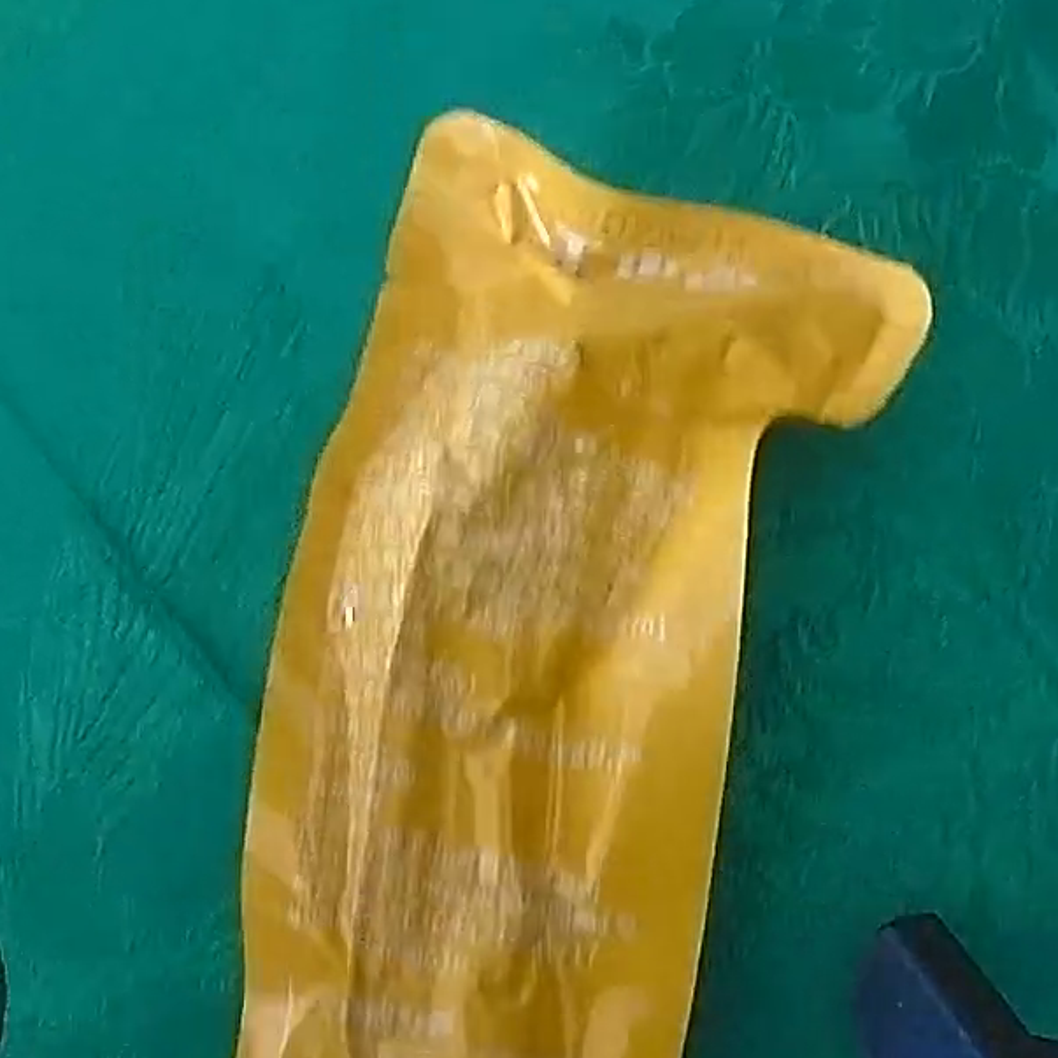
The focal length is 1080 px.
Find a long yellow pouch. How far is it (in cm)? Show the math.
Pixel: (493, 785)
Edges: (251, 768), (706, 917)
Span in the image = sqrt((706 - 251)^2 + (917 - 768)^2) = 479 px
Real span: about 5.4 cm
Distance from the camera = focal length * real span / span in the image = 1080 * 5.4 / 479 = 12.2 cm
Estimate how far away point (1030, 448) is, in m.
0.124
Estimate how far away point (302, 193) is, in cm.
15.4
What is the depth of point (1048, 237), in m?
0.128
